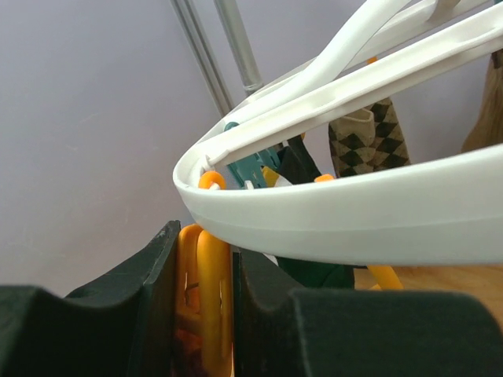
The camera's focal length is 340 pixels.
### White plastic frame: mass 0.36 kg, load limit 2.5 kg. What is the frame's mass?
0.36 kg

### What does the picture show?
A dark gripper is around an orange clip hanging from a white plastic frame, with a patterned fabric item and metal poles behind.

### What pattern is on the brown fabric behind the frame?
A checkered, diamond-like pattern

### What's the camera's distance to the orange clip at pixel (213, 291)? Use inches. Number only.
4.8

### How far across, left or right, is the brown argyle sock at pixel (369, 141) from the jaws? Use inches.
right: 6.9

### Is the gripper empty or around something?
The gripper is around an orange object.

